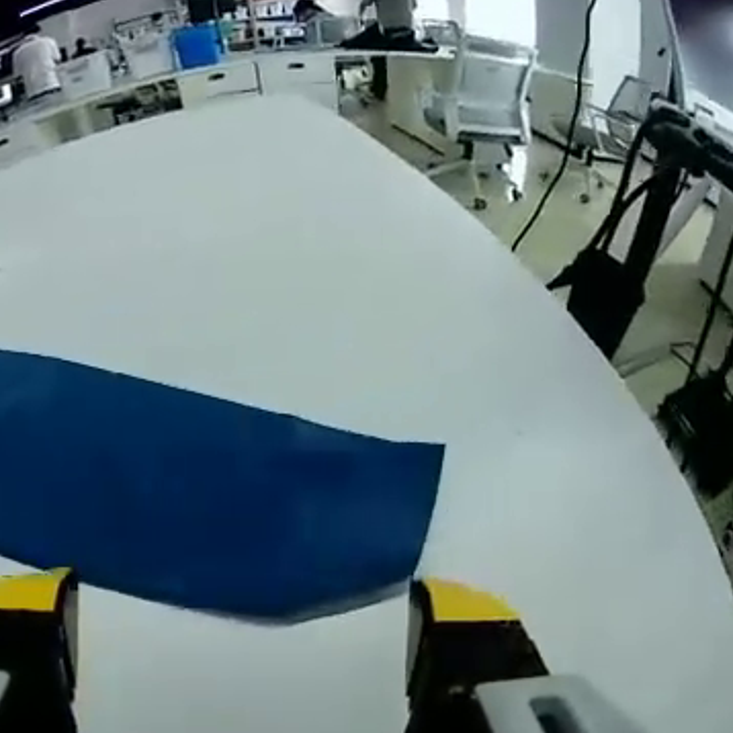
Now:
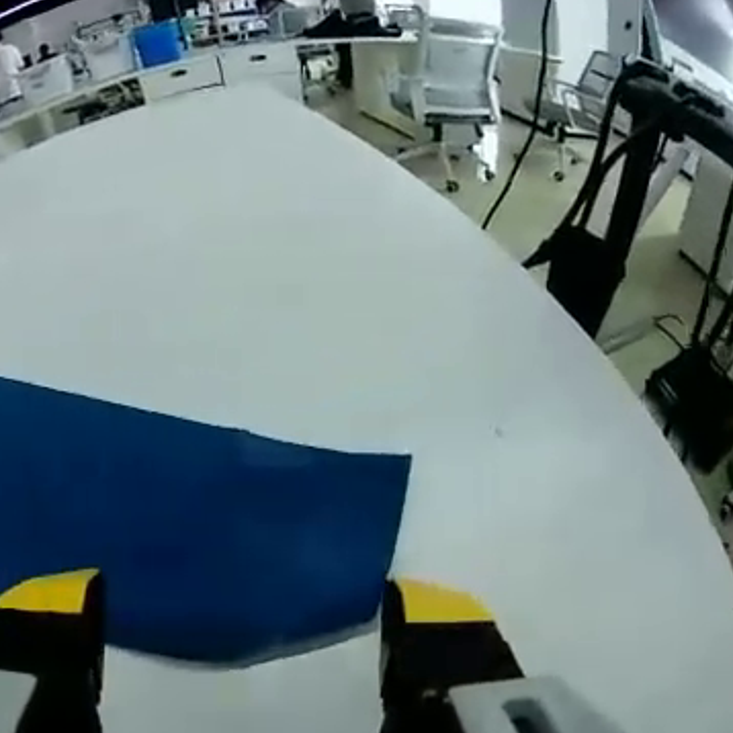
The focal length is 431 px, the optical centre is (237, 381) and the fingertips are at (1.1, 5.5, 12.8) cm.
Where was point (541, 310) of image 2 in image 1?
[562, 331]
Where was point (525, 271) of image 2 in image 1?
[548, 292]
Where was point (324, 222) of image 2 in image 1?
[363, 233]
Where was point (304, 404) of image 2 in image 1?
[347, 396]
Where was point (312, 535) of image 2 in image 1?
[354, 510]
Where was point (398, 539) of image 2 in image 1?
[430, 519]
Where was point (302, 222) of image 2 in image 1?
[341, 231]
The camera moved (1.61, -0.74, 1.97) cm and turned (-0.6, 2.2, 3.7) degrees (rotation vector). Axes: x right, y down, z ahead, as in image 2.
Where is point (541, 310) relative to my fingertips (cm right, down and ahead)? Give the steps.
In image 1: (562, 331)
Lens distortion: too large to triangulate
Depth by eye ≈ 19.9 cm
Right of the camera ≈ 17.3 cm
Down from the camera ≈ -4.1 cm
Offset = (right, down, depth) - fingertips = (17.3, -4.1, 19.9) - (1.1, 5.5, 12.8) = (16.2, -9.6, 7.1) cm
Would closing now pinch that exact spot? no
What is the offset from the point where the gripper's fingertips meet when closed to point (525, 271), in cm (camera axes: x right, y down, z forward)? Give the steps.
In image 1: (548, 292)
Lens distortion: too large to triangulate
Depth by eye ≈ 22.3 cm
Right of the camera ≈ 18.2 cm
Down from the camera ≈ -7.0 cm
Offset = (right, down, depth) - fingertips = (18.2, -7.0, 22.3) - (1.1, 5.5, 12.8) = (17.1, -12.5, 9.5) cm
Would closing now pinch that exact spot? no
